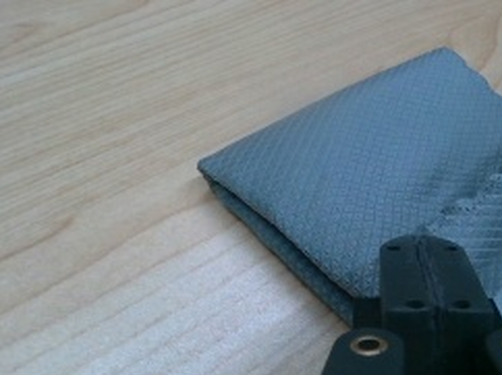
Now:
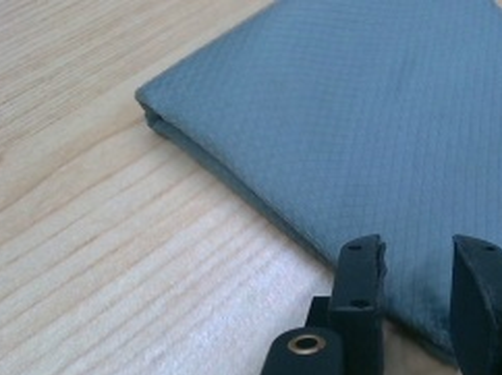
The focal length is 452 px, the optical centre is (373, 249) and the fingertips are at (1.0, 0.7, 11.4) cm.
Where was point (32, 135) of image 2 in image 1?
[103, 200]
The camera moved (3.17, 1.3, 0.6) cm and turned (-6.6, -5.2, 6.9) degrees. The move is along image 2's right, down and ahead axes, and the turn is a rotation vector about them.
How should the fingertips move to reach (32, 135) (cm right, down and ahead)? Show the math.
Same point in image 1: (103, 200)
Lens distortion: small
Without the rotation = (103, 200) rotated by (6.6, 5.2, -6.9) degrees = (146, 180)
Disparity in x = 146 − 32 = 114 px
Pixels from centre = 146 − 373 = -227 px
Depth = (focal length × move right − pixels from centre × move ahead) / disparity = (452 × 3.17 − (-227) × 0.6) / 114 = (1432.84 − (-136.2)) / 114 = 1569.04 / 114 = 13.8 cm
Right of the camera ≈ -10.6 cm
Down from the camera ≈ -3.5 cm
From the fingertips = (right, down, depth) − fingertips = (-10.6, -3.5, 13.8) − (1.0, 0.7, 11.4) = (-11.6, -4.2, 2.4) cm
Would closing now pinch that exact spot? no
